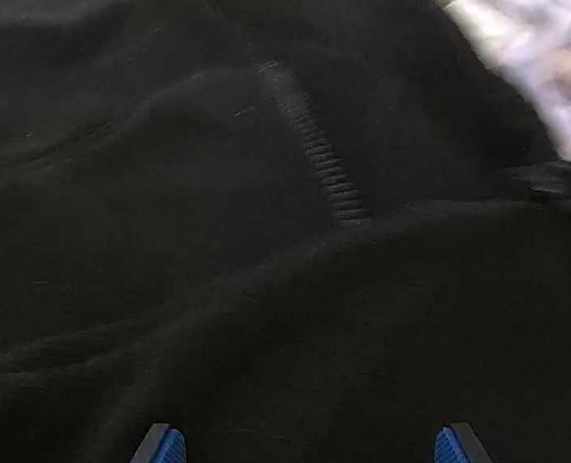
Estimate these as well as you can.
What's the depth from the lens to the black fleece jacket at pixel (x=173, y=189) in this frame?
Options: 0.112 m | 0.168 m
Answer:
0.168 m
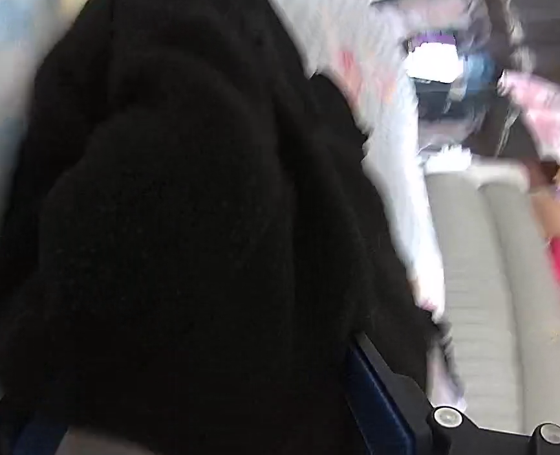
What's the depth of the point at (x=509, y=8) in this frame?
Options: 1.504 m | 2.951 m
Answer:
1.504 m
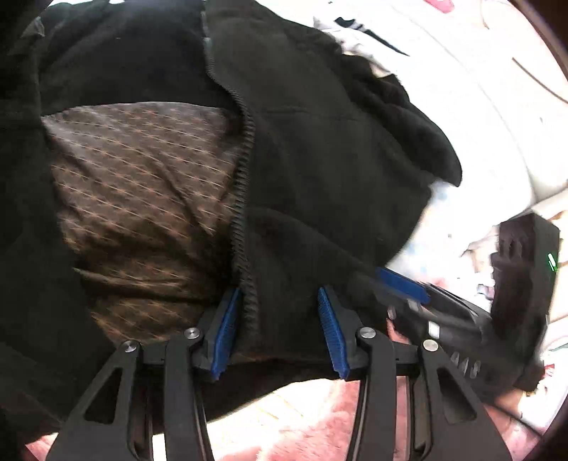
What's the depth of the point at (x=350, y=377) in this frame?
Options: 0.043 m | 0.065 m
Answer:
0.065 m
